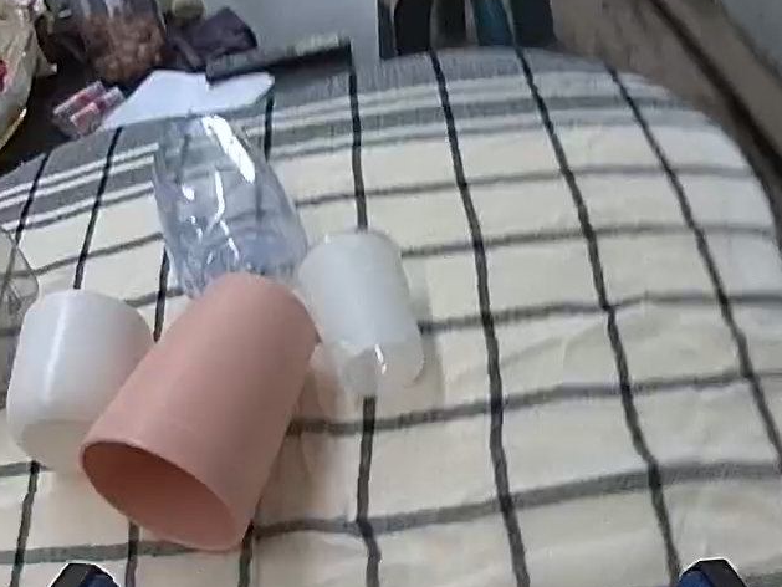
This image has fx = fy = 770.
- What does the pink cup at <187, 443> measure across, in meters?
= 0.065
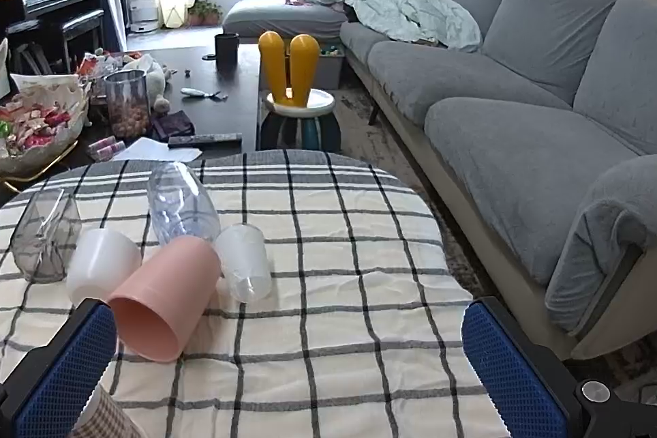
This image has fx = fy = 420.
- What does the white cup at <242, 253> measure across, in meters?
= 0.043
